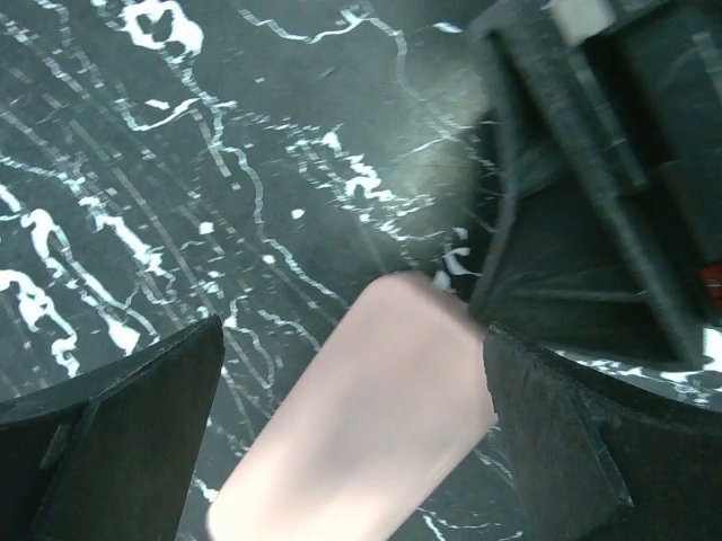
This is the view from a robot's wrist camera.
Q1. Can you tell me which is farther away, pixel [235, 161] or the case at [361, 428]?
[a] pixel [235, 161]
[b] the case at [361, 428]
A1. [a] pixel [235, 161]

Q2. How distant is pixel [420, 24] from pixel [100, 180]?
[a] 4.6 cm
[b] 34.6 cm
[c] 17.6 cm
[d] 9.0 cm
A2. [c] 17.6 cm

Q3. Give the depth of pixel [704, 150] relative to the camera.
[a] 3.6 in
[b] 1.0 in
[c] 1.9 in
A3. [a] 3.6 in

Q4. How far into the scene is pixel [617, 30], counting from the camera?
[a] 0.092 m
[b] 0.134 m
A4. [a] 0.092 m

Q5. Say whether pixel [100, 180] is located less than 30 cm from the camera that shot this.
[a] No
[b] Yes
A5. [b] Yes

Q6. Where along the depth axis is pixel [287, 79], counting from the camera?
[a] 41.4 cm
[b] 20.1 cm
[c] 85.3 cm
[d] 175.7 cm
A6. [b] 20.1 cm

